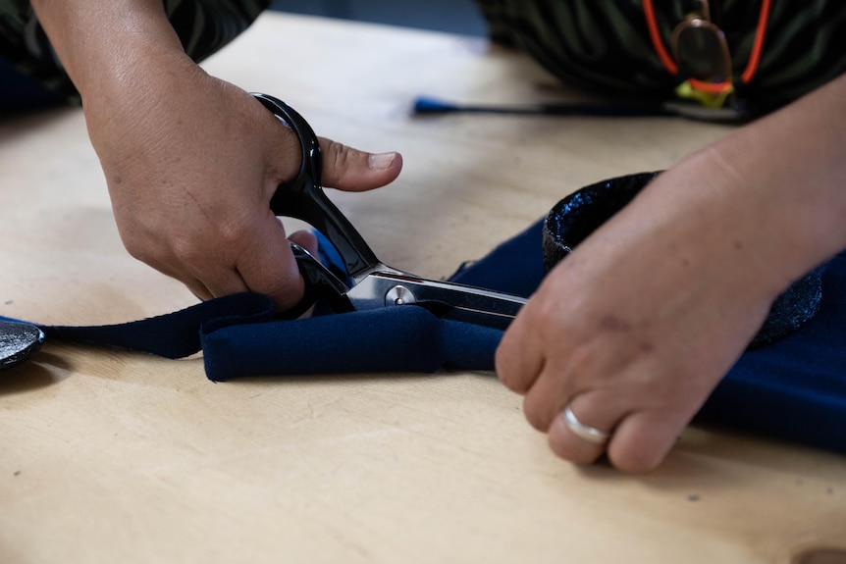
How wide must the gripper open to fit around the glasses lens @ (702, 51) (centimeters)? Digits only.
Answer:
4.3
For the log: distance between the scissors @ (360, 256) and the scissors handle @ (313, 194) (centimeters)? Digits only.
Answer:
3.9
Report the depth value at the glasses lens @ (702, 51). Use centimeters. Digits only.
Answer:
87.3
